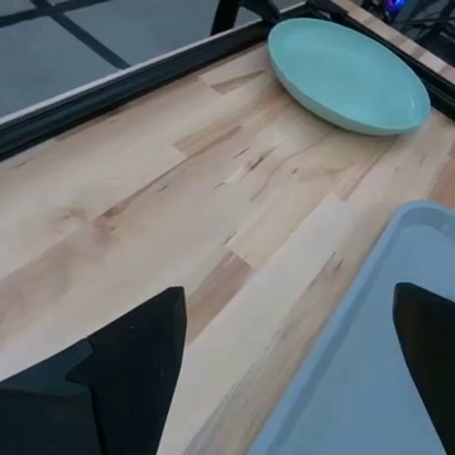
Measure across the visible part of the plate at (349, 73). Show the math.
Actual size ≈ 24.8 cm
Edges: (267, 39), (426, 118)
Size in the image = √((426 − 267)² + (118 − 39)²) = 178 px
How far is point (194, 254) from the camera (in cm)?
35.8
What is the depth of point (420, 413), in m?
0.33
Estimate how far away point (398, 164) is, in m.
0.54
